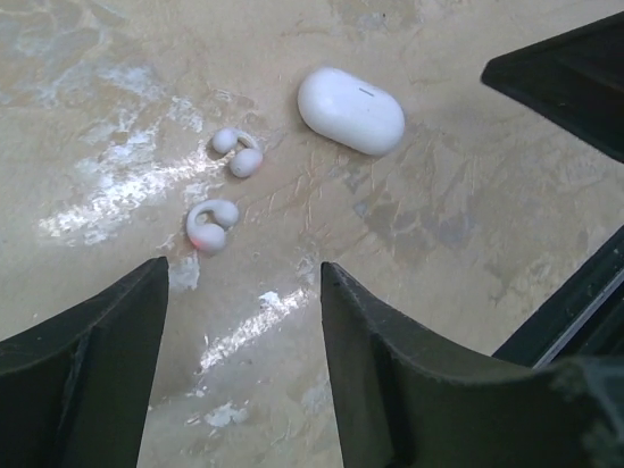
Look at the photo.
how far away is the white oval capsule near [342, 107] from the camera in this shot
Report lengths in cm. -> Relative to the camera, the white oval capsule near [342, 107] sits at a depth of 24.0 cm.
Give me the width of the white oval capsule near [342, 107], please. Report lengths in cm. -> The width across the white oval capsule near [342, 107] works out to 3.7 cm.
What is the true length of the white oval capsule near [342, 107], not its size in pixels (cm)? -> At its longest, the white oval capsule near [342, 107] measures roughly 6.5 cm.
